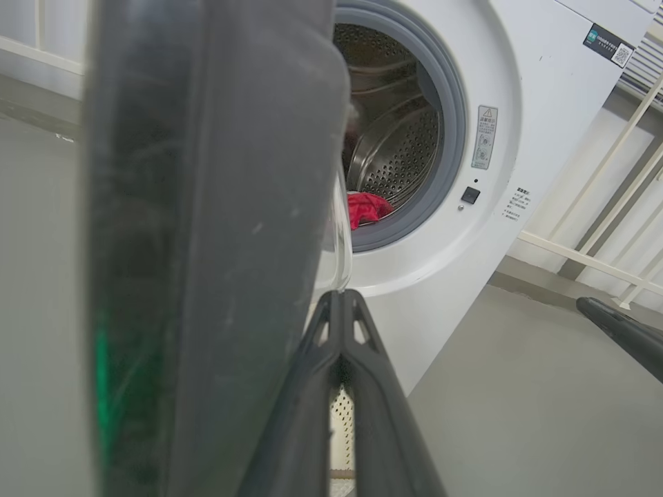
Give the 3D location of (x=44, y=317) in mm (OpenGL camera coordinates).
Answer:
(-497, -119, -593)

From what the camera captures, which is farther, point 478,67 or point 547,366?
point 547,366

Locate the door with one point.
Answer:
(206, 241)

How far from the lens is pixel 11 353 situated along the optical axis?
20.48 inches

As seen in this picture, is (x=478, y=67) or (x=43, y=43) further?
(x=43, y=43)

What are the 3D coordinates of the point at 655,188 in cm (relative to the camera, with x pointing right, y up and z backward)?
(139.2, 26.1, -134.0)

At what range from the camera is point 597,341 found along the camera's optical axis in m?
1.39

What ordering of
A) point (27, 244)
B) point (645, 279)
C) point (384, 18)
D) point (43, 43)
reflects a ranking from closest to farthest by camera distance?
point (384, 18) → point (27, 244) → point (43, 43) → point (645, 279)

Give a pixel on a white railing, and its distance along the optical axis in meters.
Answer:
[635,277], 1.482 meters

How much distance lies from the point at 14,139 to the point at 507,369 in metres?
1.64

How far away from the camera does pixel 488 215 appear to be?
1.554ft

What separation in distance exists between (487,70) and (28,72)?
1.46 m

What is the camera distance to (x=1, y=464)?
0.40 metres

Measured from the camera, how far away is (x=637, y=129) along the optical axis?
4.158 feet

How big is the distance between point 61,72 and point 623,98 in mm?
2003

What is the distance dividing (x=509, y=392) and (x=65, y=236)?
46.80 inches

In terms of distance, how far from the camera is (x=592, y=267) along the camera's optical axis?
4.882 ft

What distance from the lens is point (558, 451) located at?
30.61 inches

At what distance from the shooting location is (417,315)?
0.55m
